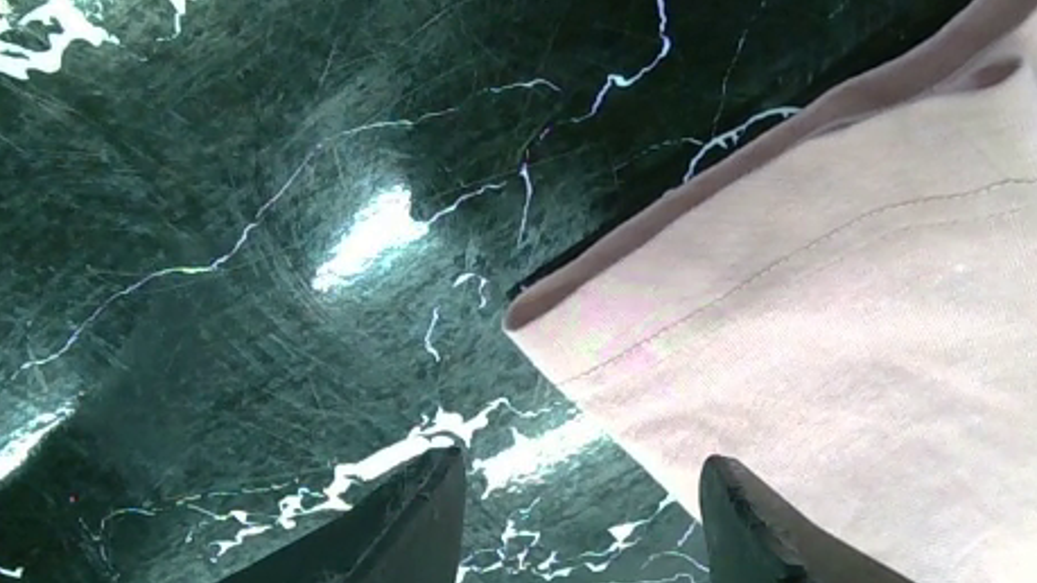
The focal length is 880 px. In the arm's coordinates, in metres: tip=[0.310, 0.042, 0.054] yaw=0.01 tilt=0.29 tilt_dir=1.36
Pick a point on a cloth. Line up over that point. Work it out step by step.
Cloth: at (988, 306)
Spot straight below the gripper: (572, 359)
Error right in the image ~ 0.084 m
Error up in the image ~ 0.011 m
Image right, in the arm's axes = (cos(yaw), sin(yaw)) = (cos(0.01), sin(0.01)) = (1.000, 0.010)
Image up, in the arm's axes = (-sin(yaw), cos(yaw)) = (-0.010, 1.000)
Move = error right * image right + error up * image up = 0.084 * (1.000, 0.010) + 0.011 * (-0.010, 1.000) = (0.084, 0.012) m
Target = tip + move = (0.310, 0.042) + (0.084, 0.012) = (0.394, 0.054) m
Length of the move = sqrt(0.084**2 + 0.012**2) = 0.085 m
Lined up already (within 0.02 m)? 0.085 >= 0.02, so no
